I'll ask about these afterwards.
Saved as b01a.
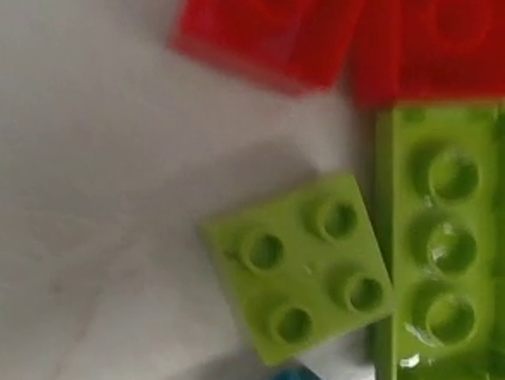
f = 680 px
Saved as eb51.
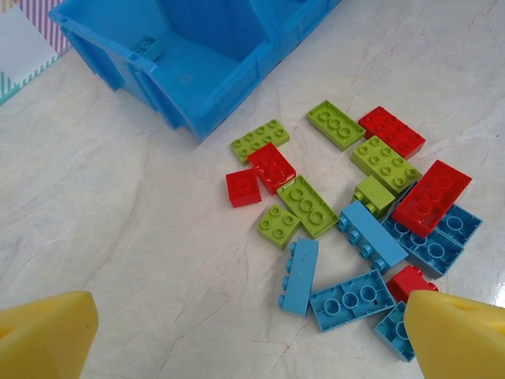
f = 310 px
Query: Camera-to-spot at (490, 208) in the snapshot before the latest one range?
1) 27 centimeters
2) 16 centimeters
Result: 2) 16 centimeters
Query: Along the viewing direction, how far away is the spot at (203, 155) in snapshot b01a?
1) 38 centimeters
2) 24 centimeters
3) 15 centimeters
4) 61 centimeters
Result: 3) 15 centimeters
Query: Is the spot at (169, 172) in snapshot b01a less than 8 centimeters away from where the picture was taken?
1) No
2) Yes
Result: 1) No
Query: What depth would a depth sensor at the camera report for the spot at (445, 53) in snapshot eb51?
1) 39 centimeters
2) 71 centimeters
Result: 1) 39 centimeters
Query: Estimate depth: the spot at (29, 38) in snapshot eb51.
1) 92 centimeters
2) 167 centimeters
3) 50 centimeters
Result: 3) 50 centimeters
